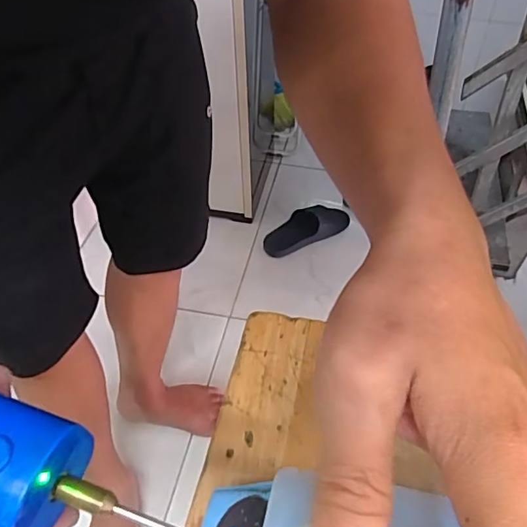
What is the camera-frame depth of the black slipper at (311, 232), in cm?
141.9
